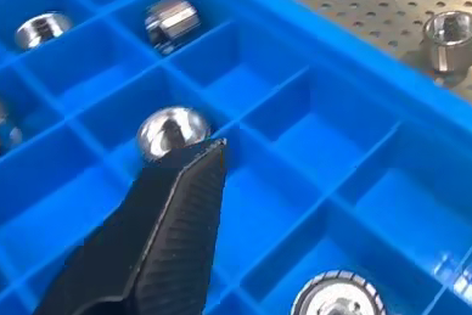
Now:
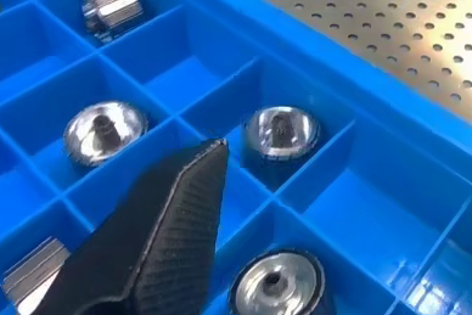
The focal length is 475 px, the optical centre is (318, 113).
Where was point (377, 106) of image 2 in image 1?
[422, 110]
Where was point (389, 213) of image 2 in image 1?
[433, 209]
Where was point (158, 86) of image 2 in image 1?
[218, 93]
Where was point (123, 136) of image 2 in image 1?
[187, 138]
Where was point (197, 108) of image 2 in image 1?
[256, 113]
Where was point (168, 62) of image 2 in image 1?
[223, 70]
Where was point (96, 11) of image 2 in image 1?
[159, 24]
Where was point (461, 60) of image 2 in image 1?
out of view
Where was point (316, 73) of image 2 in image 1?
[364, 80]
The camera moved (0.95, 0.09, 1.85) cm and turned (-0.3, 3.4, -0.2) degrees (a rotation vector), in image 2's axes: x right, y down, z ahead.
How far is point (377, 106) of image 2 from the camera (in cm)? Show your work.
Same point in image 1: (422, 110)
Lens distortion: small
Corrected for the turn = (422, 110) rotated by (0.3, -3.4, 0.2) degrees = (393, 108)
Parallax in x = 393 - 377 = 16 px
Pixels from centre = 393 - 318 = 75 px
Depth = (focal length * move right - pixels from centre * move ahead) / parallax = (475 * 0.95 - 75 * 1.85) / 16 = (451.25 - 138.75) / 16 = 312.5 / 16 = 19.5 cm
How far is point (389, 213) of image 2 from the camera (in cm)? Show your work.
Same point in image 1: (433, 209)
Lens distortion: small
Corrected for the turn = (433, 209) rotated by (0.3, -3.4, 0.2) degrees = (403, 206)
Parallax in x = 403 - 389 = 14 px
Pixels from centre = 403 - 318 = 85 px
Depth = (focal length * move right - pixels from centre * move ahead) / parallax = (475 * 0.95 - 85 * 1.85) / 14 = (451.25 - 157.25) / 14 = 294 / 14 = 21.0 cm
